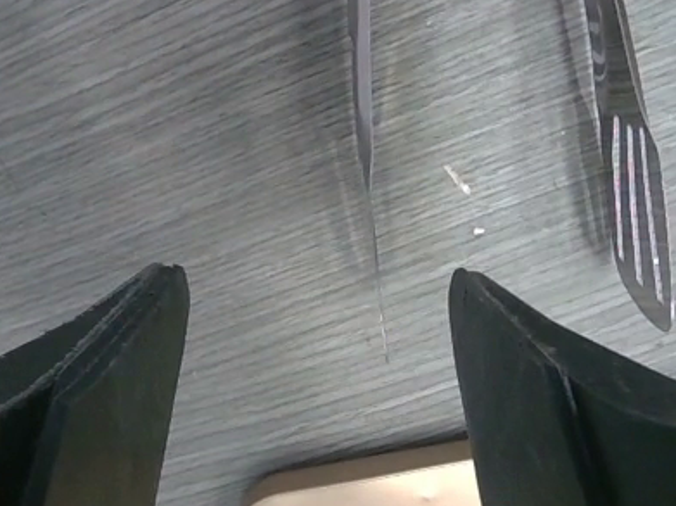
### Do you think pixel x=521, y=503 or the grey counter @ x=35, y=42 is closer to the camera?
pixel x=521, y=503

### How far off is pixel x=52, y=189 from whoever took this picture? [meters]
0.200 m

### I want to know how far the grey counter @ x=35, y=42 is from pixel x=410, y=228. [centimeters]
11.9 cm

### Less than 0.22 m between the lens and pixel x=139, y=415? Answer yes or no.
yes

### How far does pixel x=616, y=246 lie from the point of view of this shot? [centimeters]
20.3 cm

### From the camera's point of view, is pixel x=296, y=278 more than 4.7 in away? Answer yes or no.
yes

